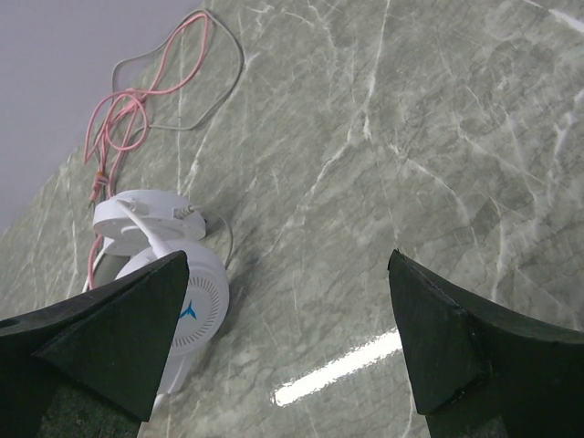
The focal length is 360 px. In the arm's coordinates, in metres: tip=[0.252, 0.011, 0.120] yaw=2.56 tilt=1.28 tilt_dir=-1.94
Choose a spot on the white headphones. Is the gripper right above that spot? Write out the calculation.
White headphones: pixel (144, 225)
Where the gripper would land: (397, 292)
Offset right in the picture ≈ -0.159 m
Offset up in the picture ≈ 0.052 m
Picture right, in the arm's axes = (cos(yaw), sin(yaw)) = (cos(2.56), sin(2.56)) = (-0.836, 0.549)
Picture up, in the arm's axes = (-sin(yaw), cos(yaw)) = (-0.549, -0.836)
Move = offset right · picture right + offset up · picture up = -0.159 · (-0.836, 0.549) + 0.052 · (-0.549, -0.836) = (0.104, -0.131) m
Target = tip + move = (0.252, 0.011) + (0.104, -0.131) = (0.356, -0.120) m
Length of the move = √(0.104² + (-0.131)²) = 0.167 m
Lined up (within 0.02 m)? 0.167 ≥ 0.02, so no
